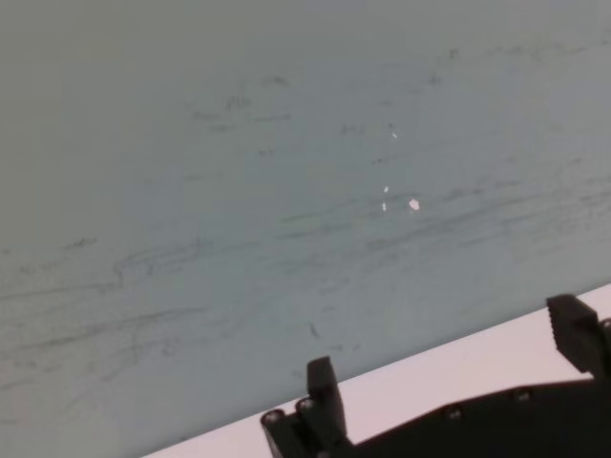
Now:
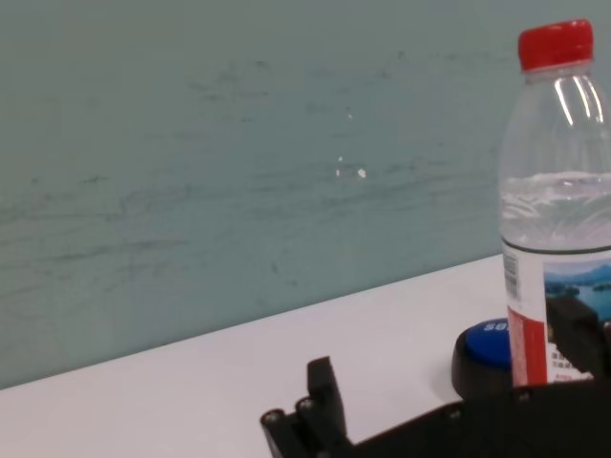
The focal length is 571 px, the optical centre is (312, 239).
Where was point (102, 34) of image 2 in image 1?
[76, 63]
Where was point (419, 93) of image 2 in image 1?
[479, 98]
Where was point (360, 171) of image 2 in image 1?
[412, 202]
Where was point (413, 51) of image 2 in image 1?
[468, 47]
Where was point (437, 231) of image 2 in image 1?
[515, 267]
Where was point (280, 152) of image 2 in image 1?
[309, 187]
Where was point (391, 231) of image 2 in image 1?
[457, 273]
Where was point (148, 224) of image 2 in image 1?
[152, 292]
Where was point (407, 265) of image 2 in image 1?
[480, 313]
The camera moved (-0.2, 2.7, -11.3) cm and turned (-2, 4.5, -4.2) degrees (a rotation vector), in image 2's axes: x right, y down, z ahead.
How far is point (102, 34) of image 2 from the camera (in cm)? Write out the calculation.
In image 1: (76, 63)
Lens distortion: small
Without the rotation = (76, 63) rotated by (2, -4.5, 4.2) degrees = (34, 15)
Disparity in x = 34 - 102 = -68 px
Pixels from centre = 34 - 312 = -278 px
Depth = (focal length * move right - pixels from centre * move ahead) / disparity = (571 * (-0.2) - (-278) * (-11.3)) / (-68) = (-114.2 - 3141.4) / (-68) = -3255.6 / (-68) = 47.9 cm
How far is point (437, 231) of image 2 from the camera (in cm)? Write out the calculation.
In image 1: (515, 267)
Lens distortion: small
Without the rotation = (515, 267) rotated by (2, -4.5, 4.2) degrees = (464, 259)
Disparity in y = 259 - 231 = 28 px
Pixels from centre = 259 - 239 = 20 px
Depth = (focal length * move down - pixels from centre * move ahead) / disparity = (571 * 2.7 - 20 * (-11.3)) / 28 = (1541.7 - (-226)) / 28 = 1767.7 / 28 = 63.1 cm
